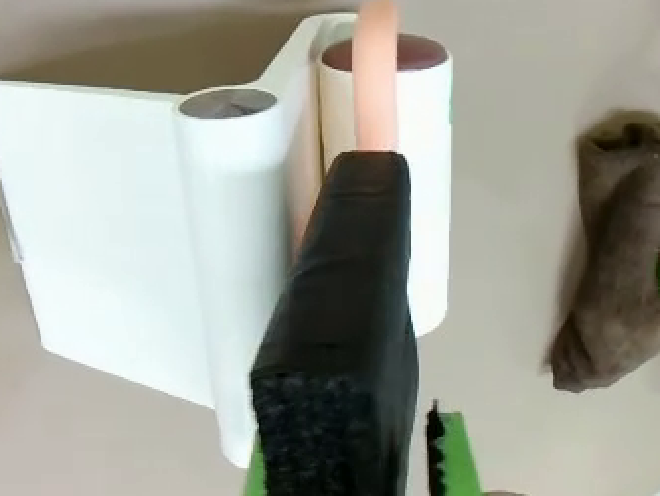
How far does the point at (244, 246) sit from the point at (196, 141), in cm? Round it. Roughly 3 cm
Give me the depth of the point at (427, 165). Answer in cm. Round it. Roughly 21 cm
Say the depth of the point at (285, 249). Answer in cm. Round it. Roughly 17 cm
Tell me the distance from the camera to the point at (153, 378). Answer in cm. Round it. Roughly 23 cm
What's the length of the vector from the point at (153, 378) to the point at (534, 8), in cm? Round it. Roughly 22 cm
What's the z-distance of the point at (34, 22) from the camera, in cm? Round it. Roughly 20 cm
